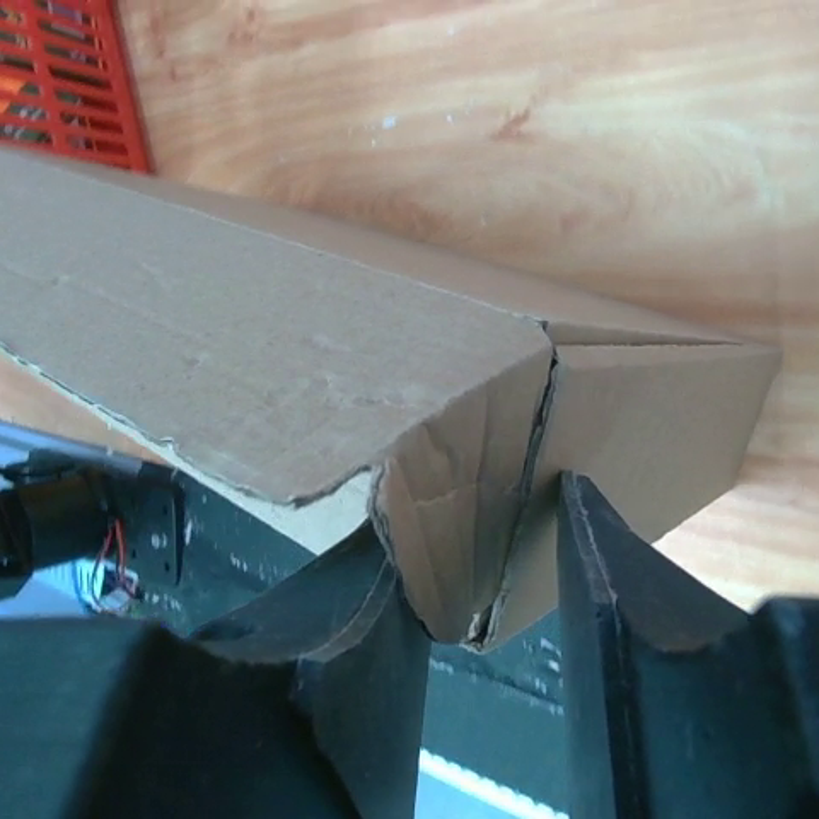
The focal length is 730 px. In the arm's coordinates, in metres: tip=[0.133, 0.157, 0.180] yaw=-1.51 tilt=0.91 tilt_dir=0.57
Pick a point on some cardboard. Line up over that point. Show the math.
Cardboard: at (377, 383)
Going straight down, the gripper lands at: (716, 407)
Gap right in the image ≈ 0.005 m, ignoring height (the point only appears left of the landing spot because of the viewpoint)
Gap up in the image ≈ 0.025 m
Image right, in the arm's axes = (cos(yaw), sin(yaw)) = (cos(-1.51), sin(-1.51)) = (0.061, -0.998)
Image up, in the arm's axes = (-sin(yaw), cos(yaw)) = (0.998, 0.061)
Move = gap right * image right + gap up * image up = 0.005 * (0.061, -0.998) + 0.025 * (0.998, 0.061) = (0.025, -0.003) m
Target = tip + move = (0.133, 0.157) + (0.025, -0.003) = (0.158, 0.154) m
Length of the move = sqrt(0.025^2 + (-0.003)^2) = 0.025 m
Lined up before moving (within 0.02 m)? 0.025 >= 0.02, so no
